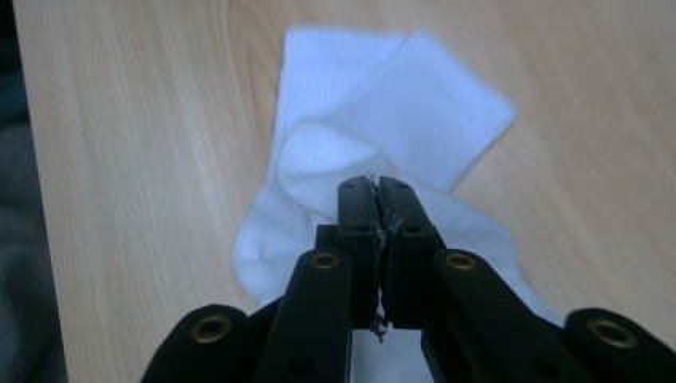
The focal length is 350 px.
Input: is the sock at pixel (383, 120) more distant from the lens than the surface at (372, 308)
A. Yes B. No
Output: A
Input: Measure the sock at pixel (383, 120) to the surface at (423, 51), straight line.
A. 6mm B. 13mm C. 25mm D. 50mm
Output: D
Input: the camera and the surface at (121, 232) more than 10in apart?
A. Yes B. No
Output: B
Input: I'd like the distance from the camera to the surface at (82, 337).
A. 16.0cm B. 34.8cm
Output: A
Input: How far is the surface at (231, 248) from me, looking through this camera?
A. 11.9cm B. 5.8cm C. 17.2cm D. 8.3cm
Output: C
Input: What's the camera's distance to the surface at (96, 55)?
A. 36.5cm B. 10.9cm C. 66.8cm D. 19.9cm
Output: D
